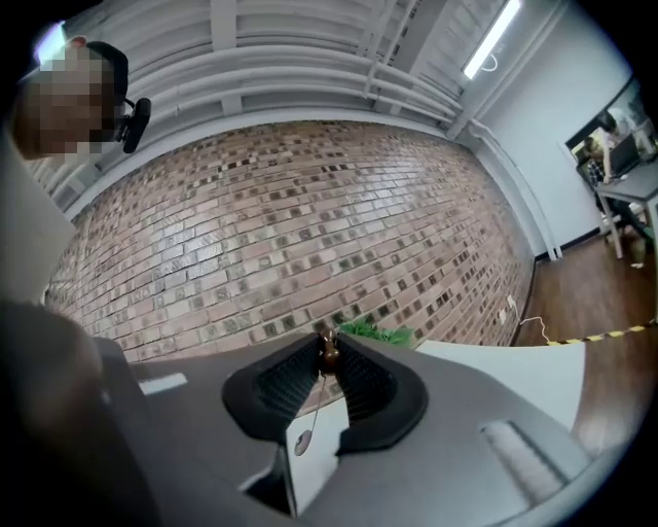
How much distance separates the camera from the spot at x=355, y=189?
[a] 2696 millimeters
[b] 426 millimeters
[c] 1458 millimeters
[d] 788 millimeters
d
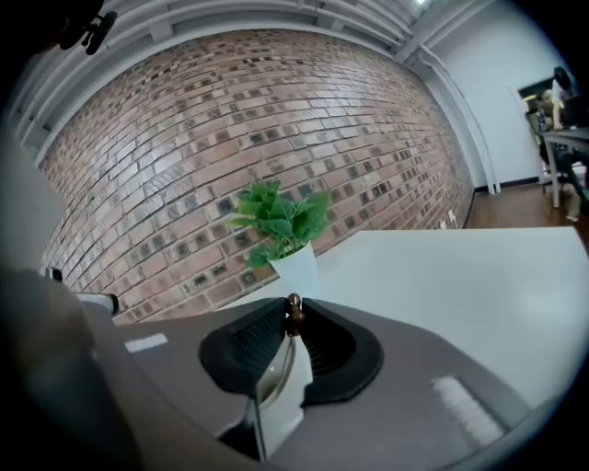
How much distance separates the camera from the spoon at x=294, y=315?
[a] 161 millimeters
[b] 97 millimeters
b
